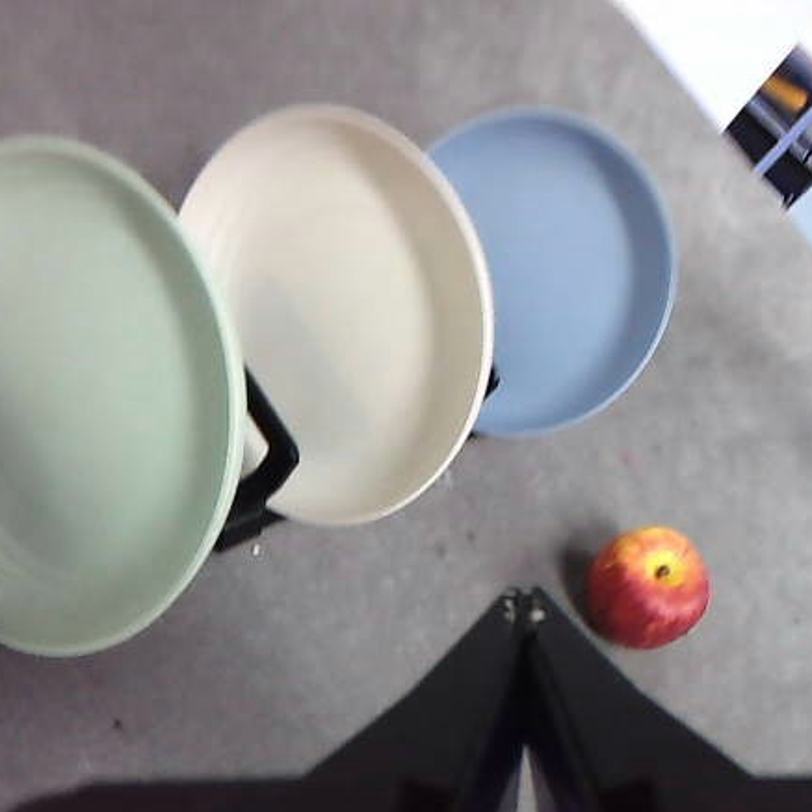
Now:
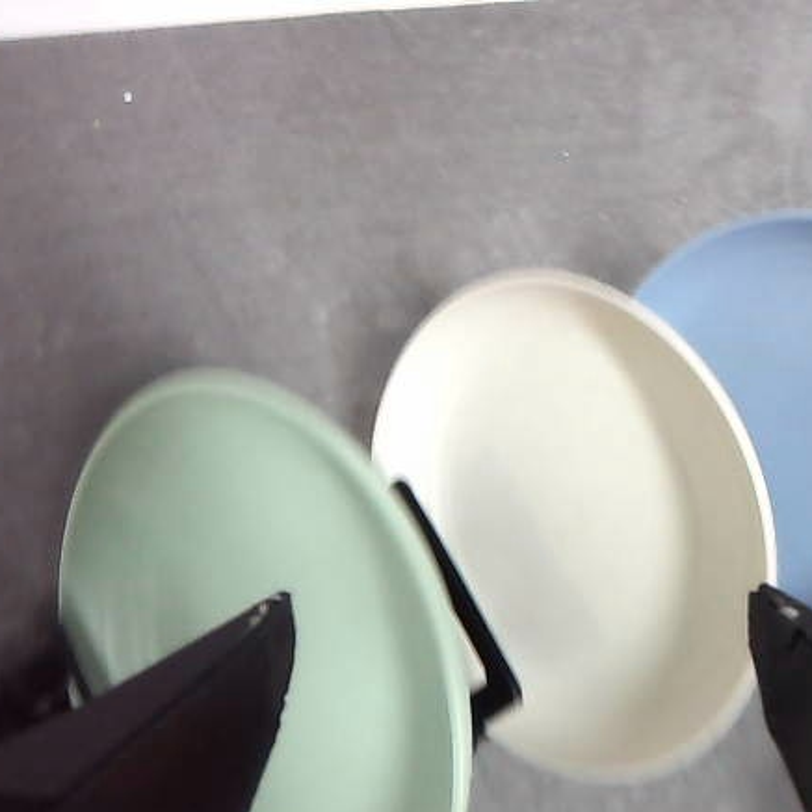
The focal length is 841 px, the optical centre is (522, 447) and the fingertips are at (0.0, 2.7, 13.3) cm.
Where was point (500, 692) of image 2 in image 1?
[281, 457]
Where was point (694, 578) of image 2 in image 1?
[437, 370]
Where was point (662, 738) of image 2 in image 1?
[412, 486]
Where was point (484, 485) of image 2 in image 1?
[270, 297]
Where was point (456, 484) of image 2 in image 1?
[245, 296]
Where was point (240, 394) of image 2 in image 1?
[64, 151]
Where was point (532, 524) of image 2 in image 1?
[312, 329]
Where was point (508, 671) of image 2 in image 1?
[286, 437]
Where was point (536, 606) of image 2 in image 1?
[314, 400]
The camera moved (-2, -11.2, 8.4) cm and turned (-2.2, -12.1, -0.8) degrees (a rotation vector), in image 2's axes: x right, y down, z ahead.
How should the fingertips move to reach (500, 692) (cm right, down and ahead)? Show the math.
Same point in image 1: (281, 457)
Lens distortion: small
Corrected for the turn = (281, 457) rotated by (2.2, 12.1, 0.8) degrees = (465, 423)
Disparity in y = 423 − 692 = -269 px
Pixels from centre = 423 − 447 = -24 px
Depth = (focal length × move down − pixels from centre × move ahead) ÷ disparity = (841 × (-11.2) − (-24) × 8.4) ÷ (-269) = (-9419.2 − (-201.6)) ÷ (-269) = -9217.6 ÷ (-269) = 34.3 cm
Right of the camera = (x − centre x) × depth ÷ focal length = (500 − 522) × 34.3 ÷ 841 = -0.9 cm
Down from the camera = (y − centre y) × depth ÷ focal length = (692 − 447) × 34.3 ÷ 841 = 10.0 cm
From the fingertips = (right, down, depth) − fingertips = (-0.9, 10.0, 34.3) − (0.0, 2.7, 13.3) = (-0.9, 7.3, 21.0) cm
Is that point where the fingertips would close? no
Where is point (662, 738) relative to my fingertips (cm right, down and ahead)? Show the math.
Same point in image 1: (412, 486)
Lens distortion: small
Corrected for the turn = (412, 486) rotated by (2.2, 12.1, 0.8) degrees = (590, 453)
Disparity in y = 453 − 738 = -285 px
Pixels from centre = 453 − 447 = 6 px
Depth = (focal length × move down − pixels from centre × move ahead) ÷ disparity = (841 × (-11.2) − 6 × 8.4) ÷ (-285) = (-9419.2 − 50.4) ÷ (-285) = -9469.6 ÷ (-285) = 33.2 cm
Right of the camera = (x − centre x) × depth ÷ focal length = (662 − 522) × 33.2 ÷ 841 = 5.5 cm
Down from the camera = (y − centre y) × depth ÷ focal length = (738 − 447) × 33.2 ÷ 841 = 11.5 cm
From the fingertips = (right, down, depth) − fingertips = (5.5, 11.5, 33.2) − (0.0, 2.7, 13.3) = (5.5, 8.8, 19.9) cm
Is that point where the fingertips would close? no
